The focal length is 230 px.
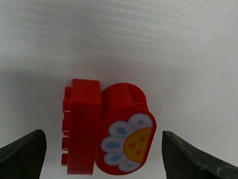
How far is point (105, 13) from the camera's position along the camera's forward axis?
0.464ft

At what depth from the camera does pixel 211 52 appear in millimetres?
163

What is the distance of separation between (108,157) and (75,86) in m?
0.055

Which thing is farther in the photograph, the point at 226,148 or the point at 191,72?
the point at 226,148

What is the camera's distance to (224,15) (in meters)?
0.151

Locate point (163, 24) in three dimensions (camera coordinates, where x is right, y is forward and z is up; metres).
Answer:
(0.028, 0.149, 0.041)

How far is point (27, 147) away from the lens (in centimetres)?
11.4

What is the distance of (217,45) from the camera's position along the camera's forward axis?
16.1 cm

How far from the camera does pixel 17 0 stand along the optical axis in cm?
13.2

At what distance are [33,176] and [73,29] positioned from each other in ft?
0.300

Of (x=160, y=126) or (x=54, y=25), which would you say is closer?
(x=54, y=25)

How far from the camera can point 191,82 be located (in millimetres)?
173

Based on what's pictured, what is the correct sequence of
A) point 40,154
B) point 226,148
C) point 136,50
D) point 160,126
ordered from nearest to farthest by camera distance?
point 40,154 < point 136,50 < point 160,126 < point 226,148

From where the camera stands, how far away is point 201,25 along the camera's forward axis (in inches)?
6.00

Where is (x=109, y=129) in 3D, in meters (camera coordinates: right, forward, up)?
(-0.006, 0.145, -0.026)

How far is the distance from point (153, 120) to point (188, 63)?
51 mm

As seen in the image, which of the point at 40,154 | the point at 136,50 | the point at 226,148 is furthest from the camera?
the point at 226,148

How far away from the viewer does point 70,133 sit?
0.471 feet

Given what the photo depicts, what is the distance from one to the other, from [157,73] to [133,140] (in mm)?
51

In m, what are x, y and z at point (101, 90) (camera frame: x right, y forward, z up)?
(-0.013, 0.166, -0.001)

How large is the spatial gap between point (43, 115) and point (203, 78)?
0.125m

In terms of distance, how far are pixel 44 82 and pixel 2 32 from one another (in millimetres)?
40

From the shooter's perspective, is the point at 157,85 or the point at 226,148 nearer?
the point at 157,85
